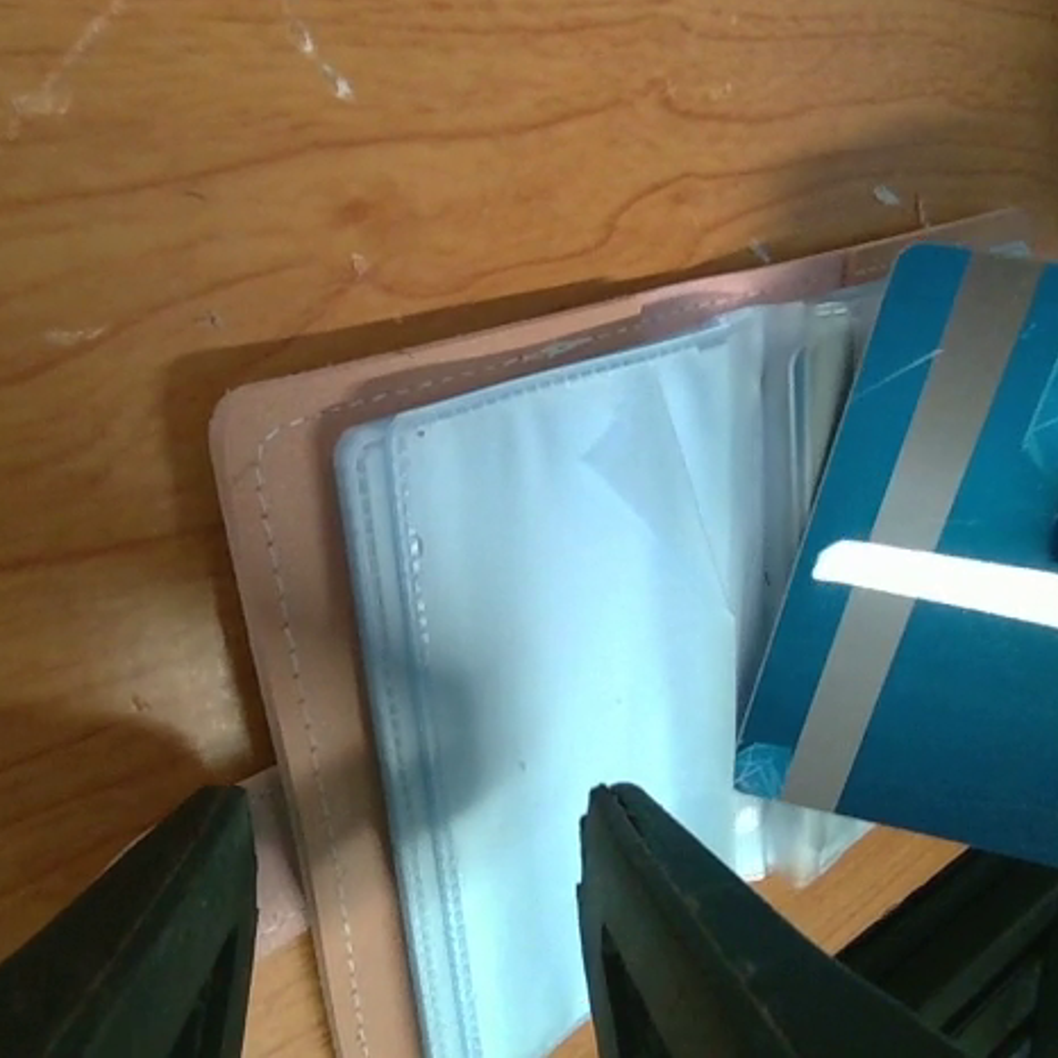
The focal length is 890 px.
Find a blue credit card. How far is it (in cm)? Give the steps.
Position in the image: (945, 693)
Endpoints: (918, 830), (1055, 265)
Apparent size = sqrt((1055 - 918)^2 + (830 - 265)^2) = 581 px
Actual size: about 8.4 cm
Distance from the camera = focal length * actual size / apparent size = 890 * 8.4 / 581 = 12.9 cm
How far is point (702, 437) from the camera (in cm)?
11.5
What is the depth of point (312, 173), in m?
0.09
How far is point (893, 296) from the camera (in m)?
0.12
